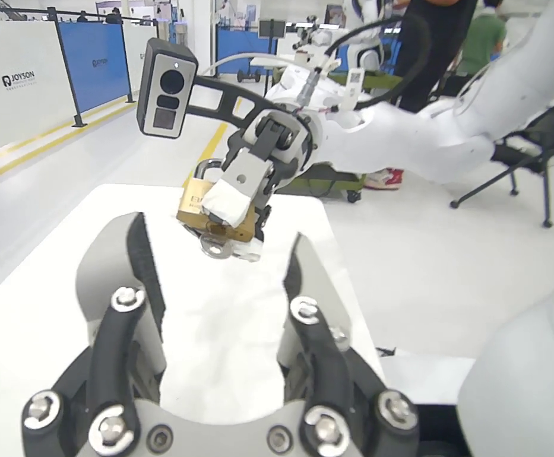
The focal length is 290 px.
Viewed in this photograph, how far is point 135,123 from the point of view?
3.231 metres

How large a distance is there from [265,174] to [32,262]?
0.509 metres

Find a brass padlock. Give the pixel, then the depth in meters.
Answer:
(193, 202), 0.153 meters

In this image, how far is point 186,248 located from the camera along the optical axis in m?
0.529

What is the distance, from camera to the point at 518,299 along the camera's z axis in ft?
5.008

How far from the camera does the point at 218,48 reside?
5117 millimetres

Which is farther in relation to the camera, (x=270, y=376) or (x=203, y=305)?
(x=203, y=305)

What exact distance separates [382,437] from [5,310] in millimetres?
518

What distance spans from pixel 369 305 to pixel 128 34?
4.600 m

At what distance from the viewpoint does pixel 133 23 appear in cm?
396.3

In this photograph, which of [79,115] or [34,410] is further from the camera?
[79,115]

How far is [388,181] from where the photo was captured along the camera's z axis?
2.421 metres

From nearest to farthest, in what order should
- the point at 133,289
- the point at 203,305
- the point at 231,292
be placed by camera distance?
the point at 133,289 → the point at 203,305 → the point at 231,292

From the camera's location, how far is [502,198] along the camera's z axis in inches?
99.01

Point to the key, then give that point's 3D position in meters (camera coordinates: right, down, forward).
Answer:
(215, 243), at (-0.034, 0.008, 0.155)

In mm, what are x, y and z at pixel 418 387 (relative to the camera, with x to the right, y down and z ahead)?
(307, 344, 641)

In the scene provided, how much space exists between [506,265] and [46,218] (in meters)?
2.733

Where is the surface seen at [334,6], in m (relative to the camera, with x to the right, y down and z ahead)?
(0.999, -3.816, 5.084)

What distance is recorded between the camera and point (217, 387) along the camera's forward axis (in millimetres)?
326
